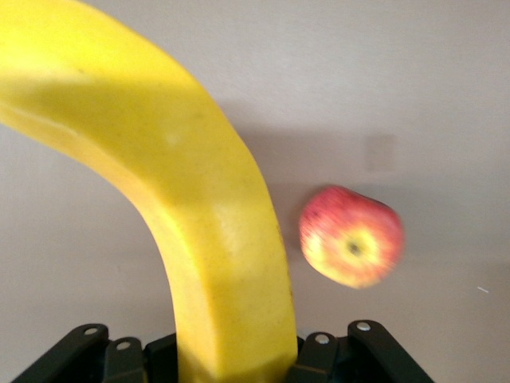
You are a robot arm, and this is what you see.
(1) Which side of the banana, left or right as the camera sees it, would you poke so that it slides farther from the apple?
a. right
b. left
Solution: a. right
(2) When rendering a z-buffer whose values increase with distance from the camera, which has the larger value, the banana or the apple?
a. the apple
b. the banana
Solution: a. the apple
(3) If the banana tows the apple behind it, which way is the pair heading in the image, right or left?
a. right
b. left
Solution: b. left
